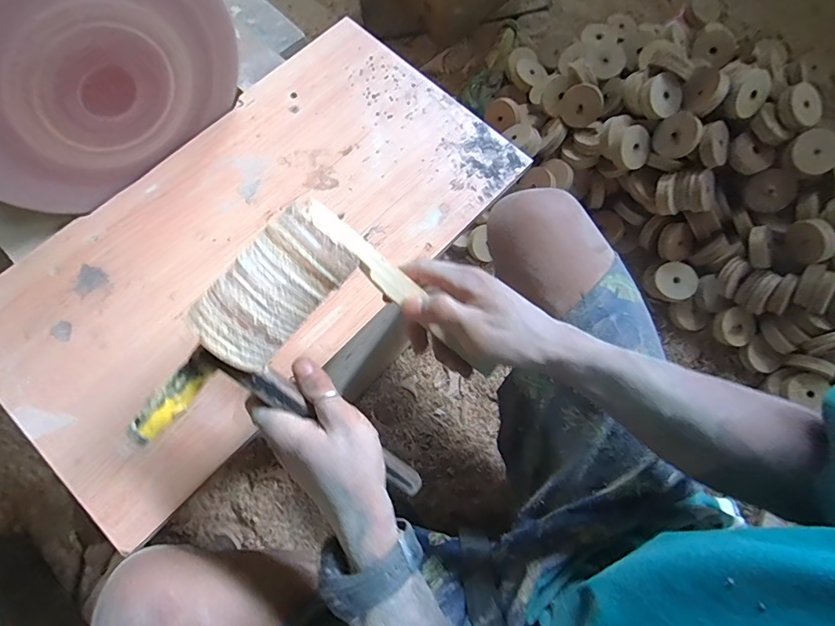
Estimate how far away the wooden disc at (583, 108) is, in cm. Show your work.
Edges: (558, 106), (604, 106)
Actual size ≈ 7.2 cm
Apparent size = 604 - 558 = 46 px
Focal length ≈ 450 px
Depth = focal length · actual size / apparent size = 450 · 7.2 / 46 = 70.4 cm
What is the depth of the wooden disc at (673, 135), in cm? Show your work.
Edges: (652, 134), (702, 134)
Actual size ≈ 7.3 cm
Apparent size = 702 - 652 = 50 px
Depth = focal length · actual size / apparent size = 450 · 7.3 / 50 = 65.7 cm
